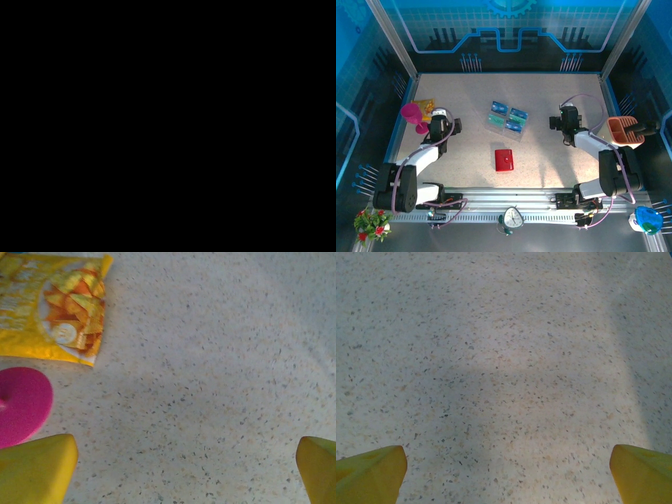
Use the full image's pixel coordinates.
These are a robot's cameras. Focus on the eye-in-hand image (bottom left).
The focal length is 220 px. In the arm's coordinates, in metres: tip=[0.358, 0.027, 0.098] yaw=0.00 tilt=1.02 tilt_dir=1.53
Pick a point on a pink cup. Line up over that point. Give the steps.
Pink cup: at (20, 404)
Going straight down, the gripper lands at: (179, 471)
Offset right in the image ≈ -0.137 m
Offset up in the image ≈ 0.050 m
Image right, in the arm's axes = (cos(yaw), sin(yaw)) = (cos(0.00), sin(0.00)) = (1.000, 0.000)
Image up, in the arm's axes = (-sin(yaw), cos(yaw)) = (0.000, 1.000)
Move = offset right × image right + offset up × image up = -0.137 × (1.000, 0.000) + 0.050 × (0.000, 1.000) = (-0.137, 0.050) m
New position = tip + move = (0.358, 0.027) + (-0.137, 0.050) = (0.221, 0.077) m
Distance to move = √((-0.137)² + 0.050²) = 0.146 m
Lined up to begin with (within 0.02 m)? 0.146 ≥ 0.02, so no
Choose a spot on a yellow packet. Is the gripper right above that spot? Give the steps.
Yellow packet: at (51, 304)
Going straight down, the gripper lands at: (179, 471)
Offset right in the image ≈ -0.125 m
Offset up in the image ≈ 0.139 m
Image right, in the arm's axes = (cos(yaw), sin(yaw)) = (cos(0.00), sin(0.00)) = (1.000, 0.000)
Image up, in the arm's axes = (-sin(yaw), cos(yaw)) = (0.000, 1.000)
Move = offset right × image right + offset up × image up = -0.125 × (1.000, 0.000) + 0.139 × (0.000, 1.000) = (-0.125, 0.139) m
New position = tip + move = (0.358, 0.027) + (-0.125, 0.139) = (0.233, 0.166) m
Distance to move = √((-0.125)² + 0.139²) = 0.187 m
Lined up (within 0.02 m)? 0.187 ≥ 0.02, so no
